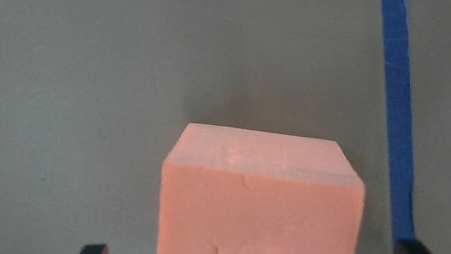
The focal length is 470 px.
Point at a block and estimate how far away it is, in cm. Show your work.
Location: (262, 208)
Endpoints: (159, 222), (356, 239)
Size in the image = sqrt((356 - 159)**2 + (239 - 222)**2) = 198 px
Physical size ~ 6.0 cm
Distance from the camera = focal length * physical size / size in the image = 470 * 6.0 / 198 = 14.2 cm
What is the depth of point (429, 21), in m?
0.186
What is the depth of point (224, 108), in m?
0.199
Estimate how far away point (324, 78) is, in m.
0.193
